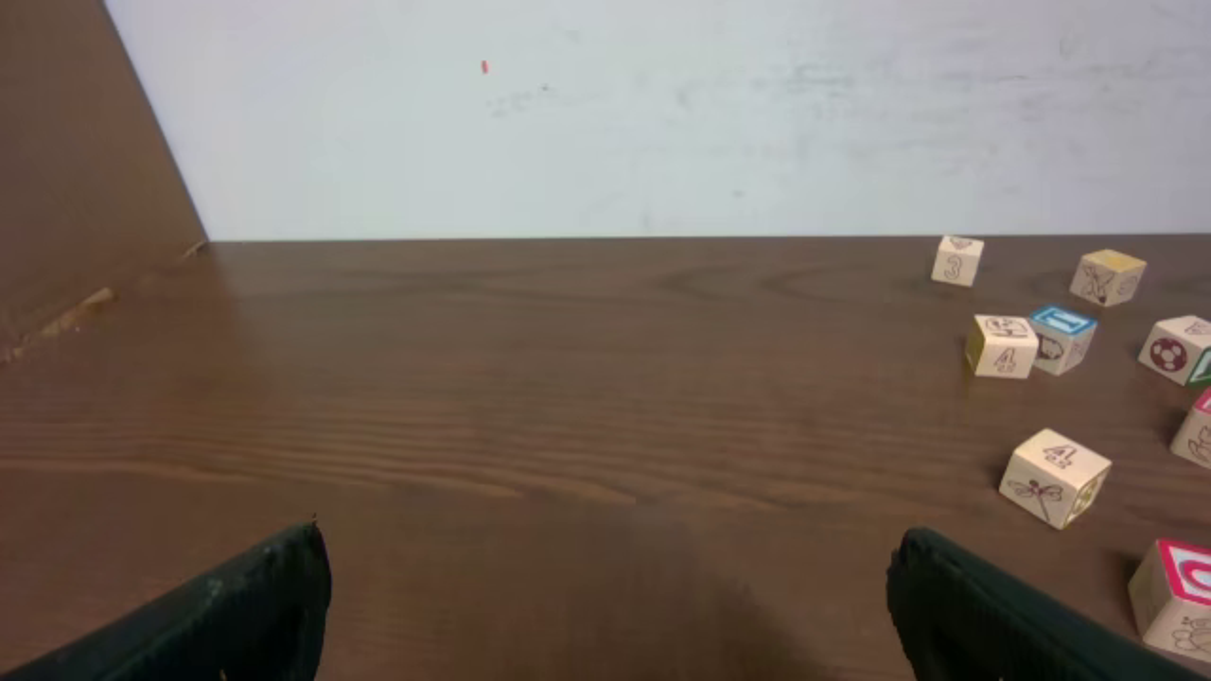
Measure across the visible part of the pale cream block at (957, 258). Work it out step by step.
Physical size ~ 3.7 cm
Edge pixels: (952, 282), (963, 236)
Size in pixels = sqrt((963 - 952)**2 + (282 - 236)**2) = 47 px
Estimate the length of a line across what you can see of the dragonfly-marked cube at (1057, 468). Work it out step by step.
Physical size ~ 4.0 cm
Edge pixels: (1033, 513), (1073, 441)
Size in pixels = sqrt((1073 - 1033)**2 + (513 - 441)**2) = 82 px
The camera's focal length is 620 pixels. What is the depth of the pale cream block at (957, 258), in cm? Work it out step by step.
Distance from the camera = focal length * physical size / size in pixels = 620 * 3.7 / 47 = 48.8 cm
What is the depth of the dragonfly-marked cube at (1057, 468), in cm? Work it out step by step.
Distance from the camera = focal length * physical size / size in pixels = 620 * 4.0 / 82 = 30.2 cm
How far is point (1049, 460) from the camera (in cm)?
28.8
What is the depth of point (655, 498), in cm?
32.3
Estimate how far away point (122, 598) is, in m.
0.290
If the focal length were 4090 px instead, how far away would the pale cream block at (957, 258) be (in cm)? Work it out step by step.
Distance from the camera = focal length * physical size / size in pixels = 4090 * 3.7 / 47 = 322.0 cm
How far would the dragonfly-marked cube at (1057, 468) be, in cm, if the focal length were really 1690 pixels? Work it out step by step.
Distance from the camera = focal length * physical size / size in pixels = 1690 * 4.0 / 82 = 82.4 cm
